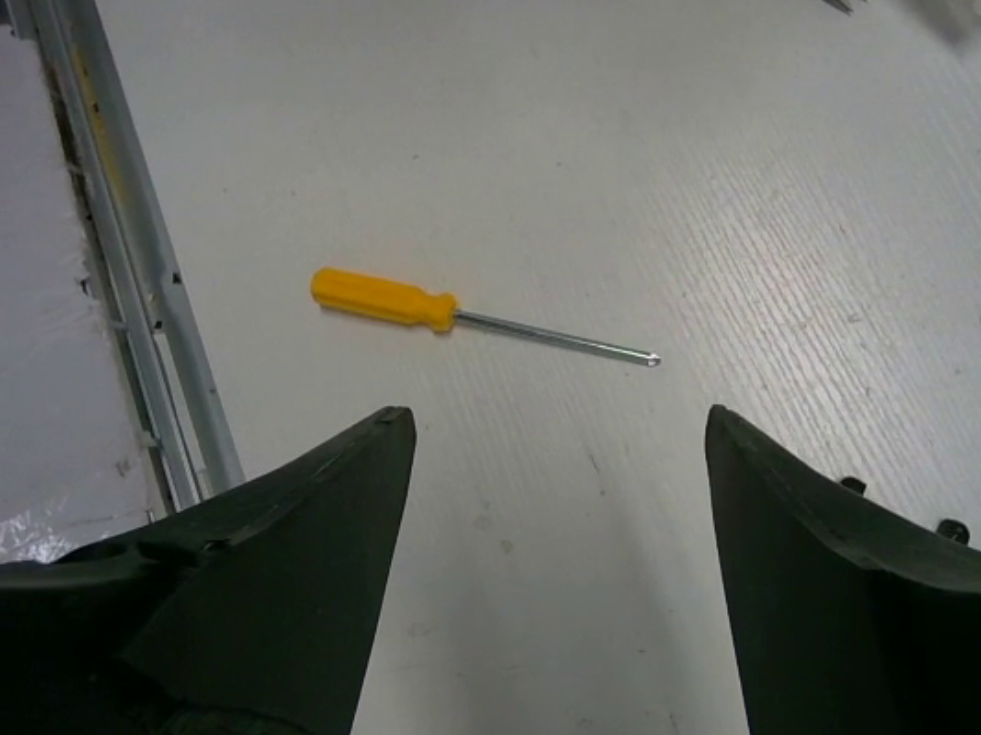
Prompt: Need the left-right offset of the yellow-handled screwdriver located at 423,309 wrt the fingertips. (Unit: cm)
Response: 6.9 to the left

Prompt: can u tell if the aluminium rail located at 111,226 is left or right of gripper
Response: left

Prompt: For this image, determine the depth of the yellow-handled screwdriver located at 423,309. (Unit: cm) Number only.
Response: 32.7

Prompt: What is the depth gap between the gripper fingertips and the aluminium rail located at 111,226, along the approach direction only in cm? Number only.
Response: 20.5

